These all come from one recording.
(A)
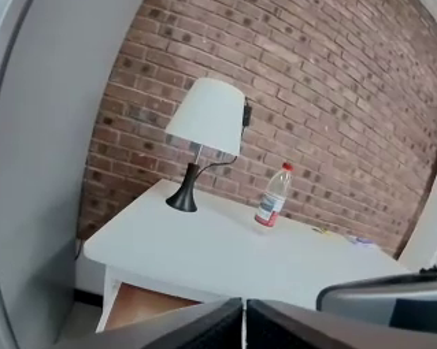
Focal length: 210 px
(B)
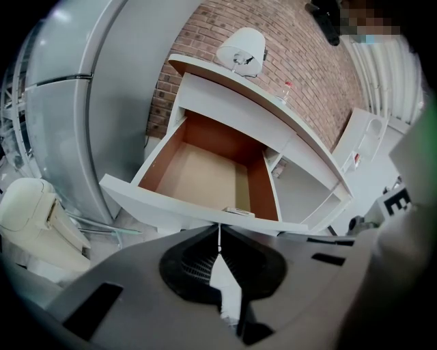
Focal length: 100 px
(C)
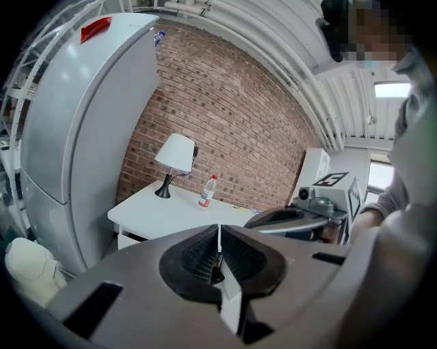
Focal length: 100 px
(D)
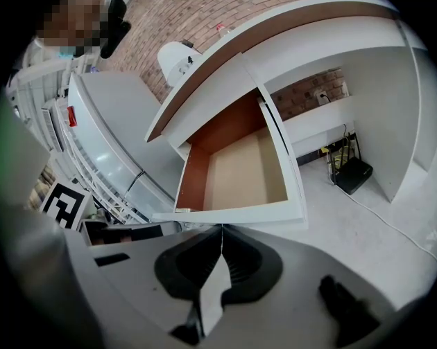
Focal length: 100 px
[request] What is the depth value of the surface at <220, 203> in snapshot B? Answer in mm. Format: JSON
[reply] {"value_mm": 276}
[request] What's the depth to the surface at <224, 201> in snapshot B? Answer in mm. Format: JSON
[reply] {"value_mm": 284}
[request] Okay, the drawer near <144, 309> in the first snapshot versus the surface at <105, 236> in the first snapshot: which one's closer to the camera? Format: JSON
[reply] {"value": "surface at <105, 236> in the first snapshot"}
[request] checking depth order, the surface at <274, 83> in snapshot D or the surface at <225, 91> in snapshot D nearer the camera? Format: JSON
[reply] {"value": "surface at <225, 91> in snapshot D"}
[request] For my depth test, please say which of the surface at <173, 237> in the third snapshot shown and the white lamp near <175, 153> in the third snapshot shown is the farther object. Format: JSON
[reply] {"value": "white lamp near <175, 153> in the third snapshot shown"}
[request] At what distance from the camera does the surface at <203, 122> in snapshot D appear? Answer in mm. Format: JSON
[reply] {"value_mm": 250}
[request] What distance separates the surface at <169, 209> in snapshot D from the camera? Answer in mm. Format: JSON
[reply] {"value_mm": 535}
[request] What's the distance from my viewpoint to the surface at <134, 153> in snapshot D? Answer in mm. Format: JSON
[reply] {"value_mm": 448}
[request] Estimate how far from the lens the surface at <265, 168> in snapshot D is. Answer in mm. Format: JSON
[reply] {"value_mm": 245}
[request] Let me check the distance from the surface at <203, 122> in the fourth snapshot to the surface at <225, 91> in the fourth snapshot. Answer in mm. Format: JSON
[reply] {"value_mm": 94}
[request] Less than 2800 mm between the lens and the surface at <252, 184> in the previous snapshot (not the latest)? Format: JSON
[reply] {"value": true}
